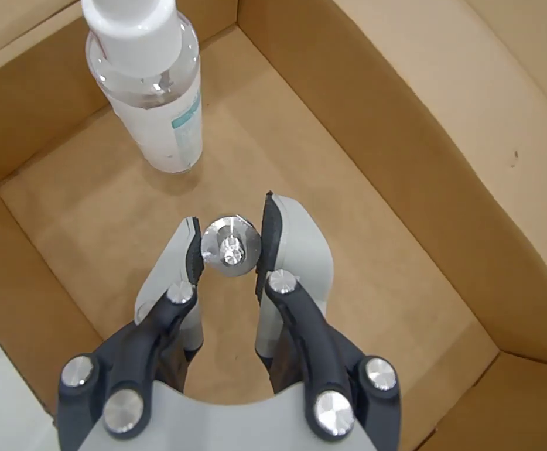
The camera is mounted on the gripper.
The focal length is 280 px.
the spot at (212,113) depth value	0.187 meters
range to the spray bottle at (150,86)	0.087 meters
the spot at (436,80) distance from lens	0.155 meters
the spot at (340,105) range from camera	0.180 meters
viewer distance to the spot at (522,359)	0.197 meters
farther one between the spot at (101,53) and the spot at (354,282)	the spot at (354,282)
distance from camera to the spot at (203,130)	0.184 meters
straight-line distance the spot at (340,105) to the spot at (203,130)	0.091 meters
